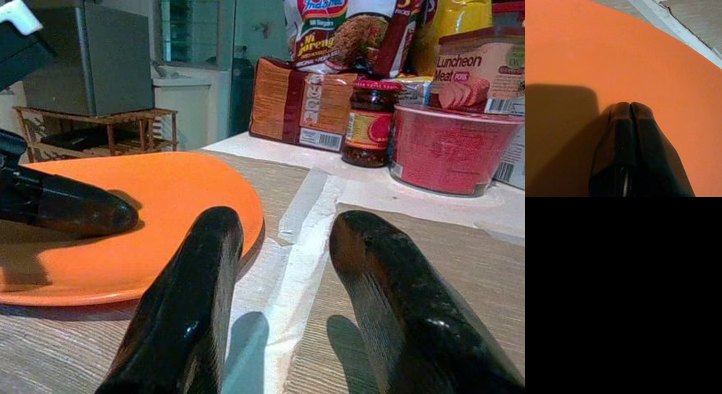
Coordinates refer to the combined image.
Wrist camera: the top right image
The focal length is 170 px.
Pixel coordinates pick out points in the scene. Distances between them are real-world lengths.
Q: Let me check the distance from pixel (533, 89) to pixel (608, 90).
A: 0.046 metres
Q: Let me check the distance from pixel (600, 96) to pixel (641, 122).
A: 0.042 metres
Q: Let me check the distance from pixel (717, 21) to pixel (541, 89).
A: 0.218 metres
